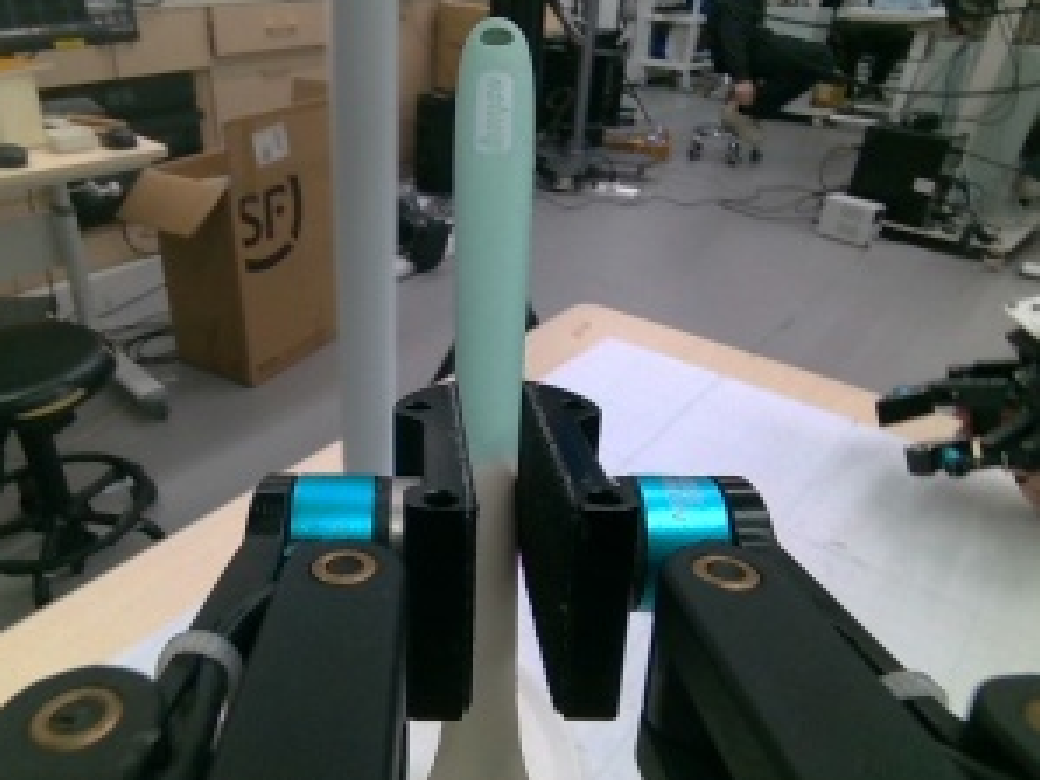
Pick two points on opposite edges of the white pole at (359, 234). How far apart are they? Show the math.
True size ≈ 1.7 cm
Edges: (337, 234), (393, 234)
Size in the image = 393 − 337 = 56 px
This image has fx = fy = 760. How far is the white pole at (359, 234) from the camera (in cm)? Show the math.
Distance from the camera = focal length × true size / size in the image = 760 × 1.7 / 56 = 23.1 cm
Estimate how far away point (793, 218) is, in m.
3.422
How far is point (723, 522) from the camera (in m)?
0.078
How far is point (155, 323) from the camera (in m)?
2.346
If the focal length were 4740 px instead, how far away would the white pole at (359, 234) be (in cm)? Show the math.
Distance from the camera = focal length × true size / size in the image = 4740 × 1.7 / 56 = 143.9 cm
